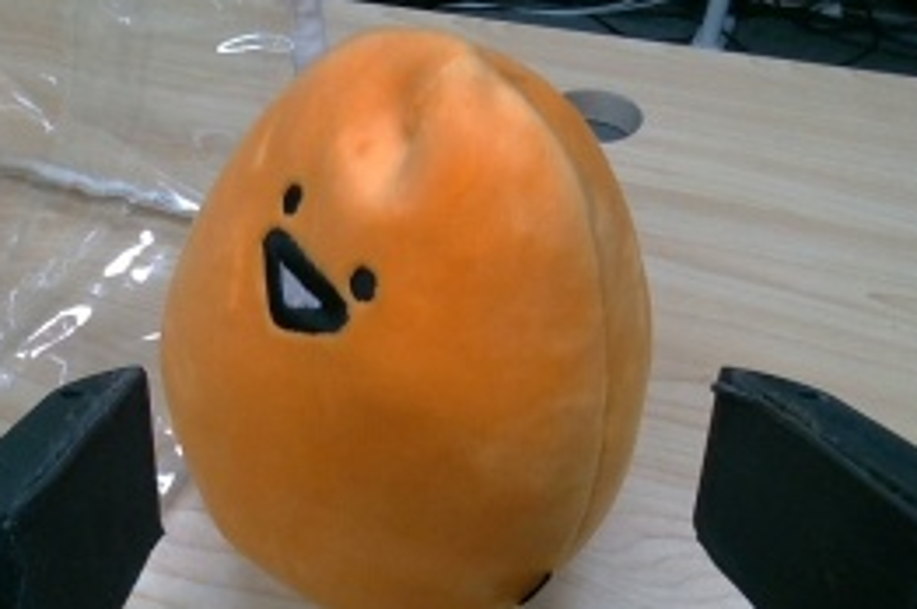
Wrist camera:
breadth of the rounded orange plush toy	0.107 meters
